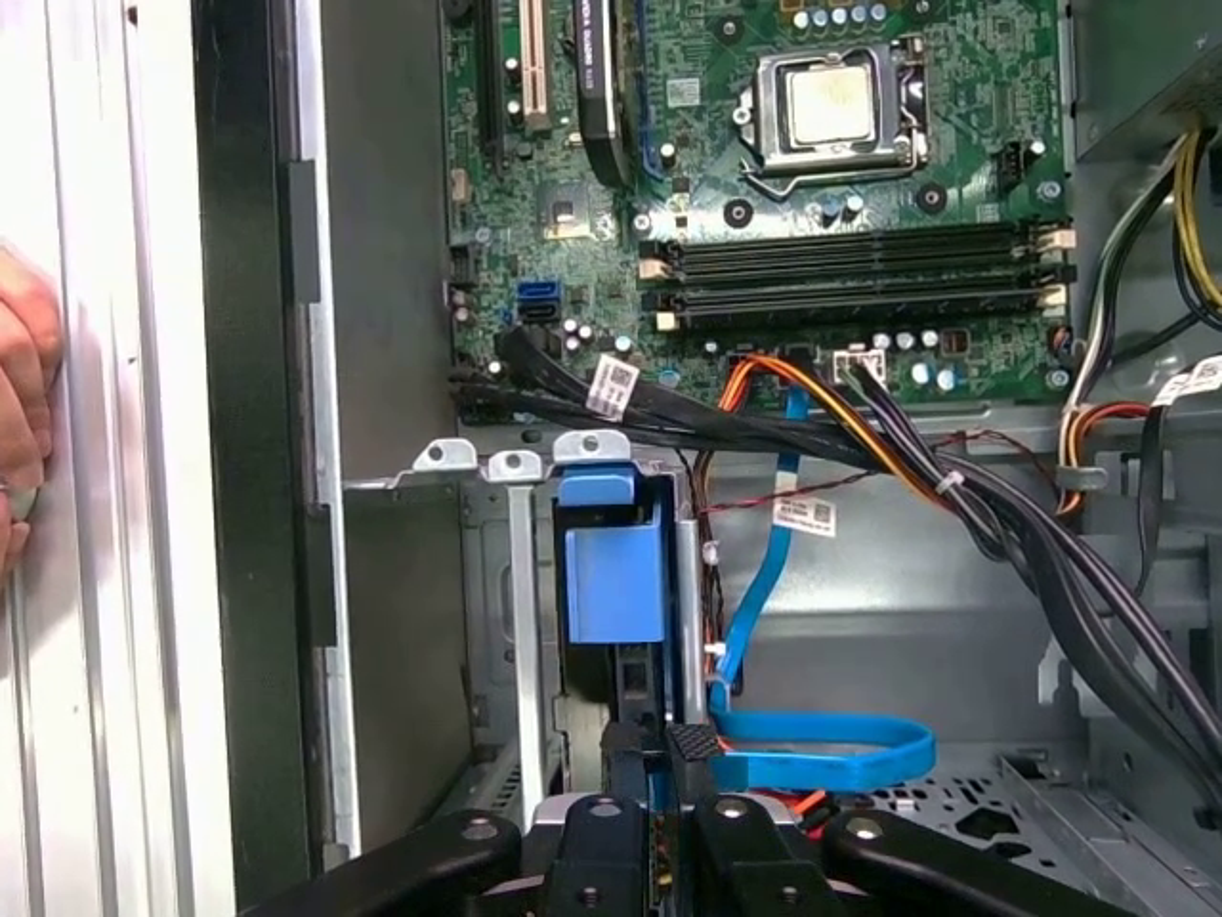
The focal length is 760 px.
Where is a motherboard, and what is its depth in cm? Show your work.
Pixel: (697, 186)
Edges: (449, 202), (1068, 202)
Size in the image = 1068 − 449 = 619 px
True size ≈ 24.6 cm
Distance = focal length × true size ÷ size in the image = 760 × 24.6 ÷ 619 = 30.2 cm
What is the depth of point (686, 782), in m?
0.13
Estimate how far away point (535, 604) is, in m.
0.18
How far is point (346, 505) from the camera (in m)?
0.17
